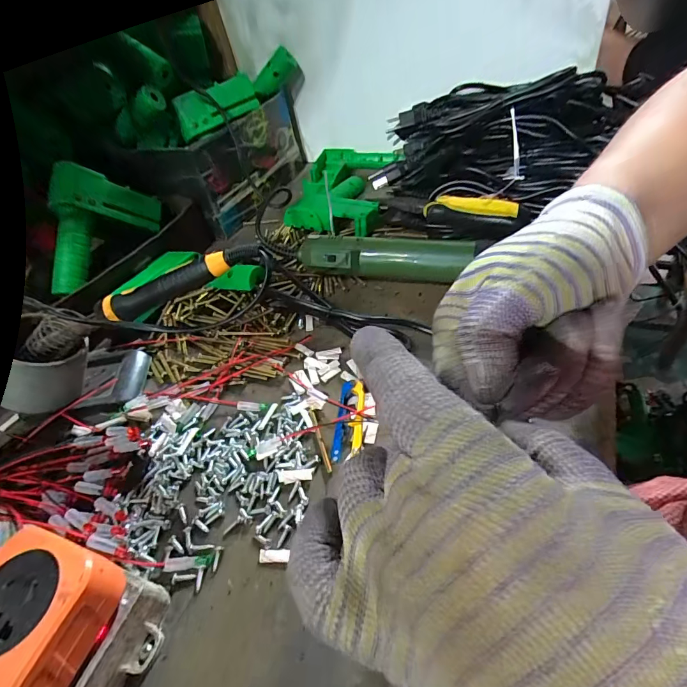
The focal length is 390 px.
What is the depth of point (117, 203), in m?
0.43
